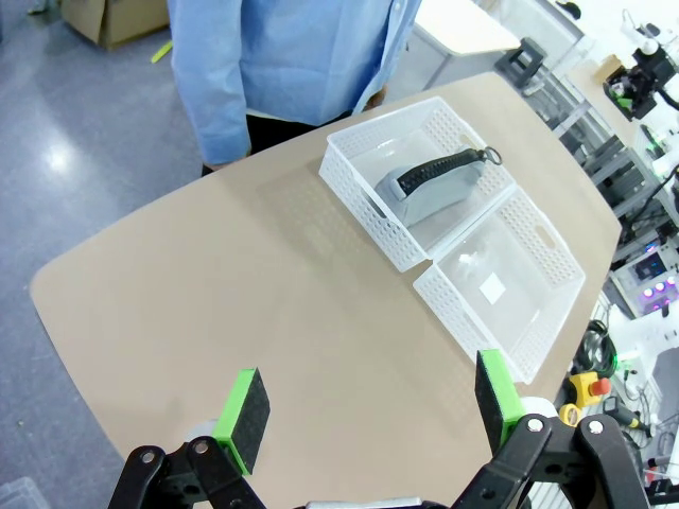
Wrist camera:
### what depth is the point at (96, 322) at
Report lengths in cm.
36.1

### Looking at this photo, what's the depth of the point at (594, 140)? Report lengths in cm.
279.7

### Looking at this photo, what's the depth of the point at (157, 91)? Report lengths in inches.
63.2

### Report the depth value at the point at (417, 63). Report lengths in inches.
55.4

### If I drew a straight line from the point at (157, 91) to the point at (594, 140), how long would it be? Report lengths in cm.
337.2

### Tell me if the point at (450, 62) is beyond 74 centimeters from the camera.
yes

